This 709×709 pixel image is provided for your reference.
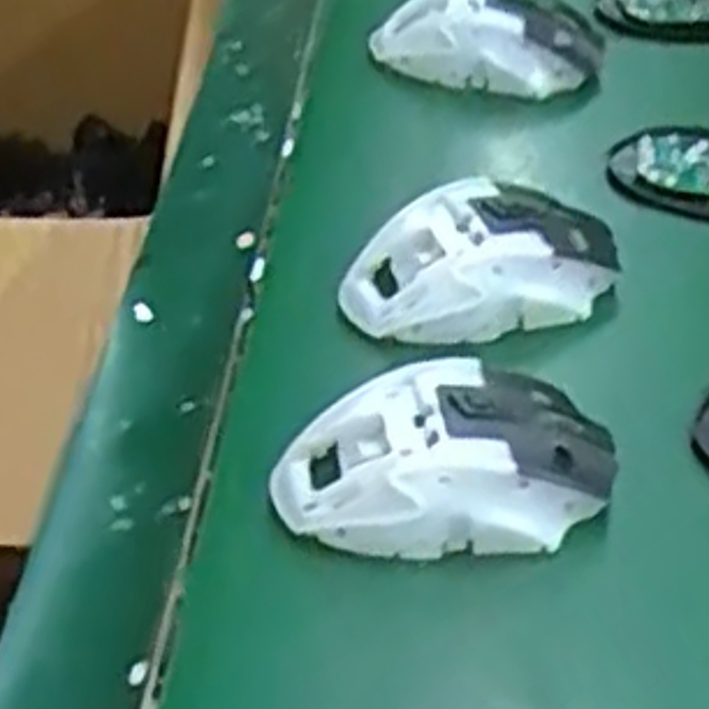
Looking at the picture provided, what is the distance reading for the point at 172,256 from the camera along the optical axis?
58.7 centimetres

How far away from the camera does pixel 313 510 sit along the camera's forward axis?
0.47 m

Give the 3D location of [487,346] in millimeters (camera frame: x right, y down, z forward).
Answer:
(53, -3, 555)

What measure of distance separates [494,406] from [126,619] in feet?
0.46

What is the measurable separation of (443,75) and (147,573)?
336mm

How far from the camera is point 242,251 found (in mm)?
593

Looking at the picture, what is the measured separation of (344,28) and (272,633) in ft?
1.28

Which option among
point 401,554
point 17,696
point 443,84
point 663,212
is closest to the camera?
point 17,696

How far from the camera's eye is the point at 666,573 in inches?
18.33

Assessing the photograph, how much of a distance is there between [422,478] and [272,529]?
5.7 centimetres

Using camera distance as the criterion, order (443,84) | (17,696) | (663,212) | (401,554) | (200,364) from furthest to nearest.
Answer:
(443,84)
(663,212)
(200,364)
(401,554)
(17,696)

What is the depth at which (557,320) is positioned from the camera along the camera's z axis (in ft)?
1.85

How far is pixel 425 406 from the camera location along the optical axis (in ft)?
1.56

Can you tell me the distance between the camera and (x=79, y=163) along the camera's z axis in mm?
1083

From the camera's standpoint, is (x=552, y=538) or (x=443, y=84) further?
(x=443, y=84)

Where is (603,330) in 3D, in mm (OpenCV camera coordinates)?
(101, -10, 569)

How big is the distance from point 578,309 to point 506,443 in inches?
4.59

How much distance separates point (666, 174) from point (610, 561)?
236 millimetres

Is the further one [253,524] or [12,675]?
[253,524]

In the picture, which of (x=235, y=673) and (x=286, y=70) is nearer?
(x=235, y=673)

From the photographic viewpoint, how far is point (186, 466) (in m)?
0.50

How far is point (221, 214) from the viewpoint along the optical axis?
0.61m

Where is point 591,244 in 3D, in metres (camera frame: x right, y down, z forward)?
(0.099, -0.046, 0.583)
